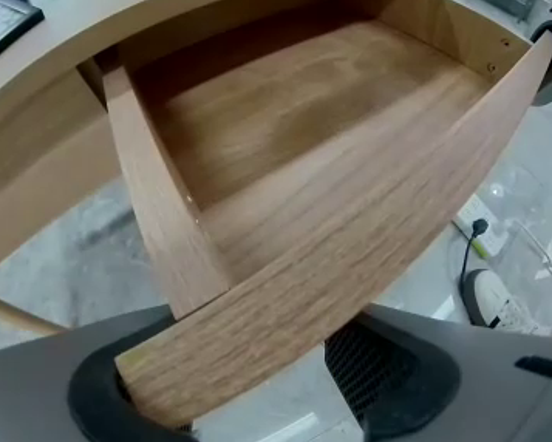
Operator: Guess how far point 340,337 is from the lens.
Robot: 85 millimeters
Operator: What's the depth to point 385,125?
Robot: 137 millimeters
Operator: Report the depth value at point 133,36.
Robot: 134 millimeters
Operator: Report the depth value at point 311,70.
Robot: 152 millimeters
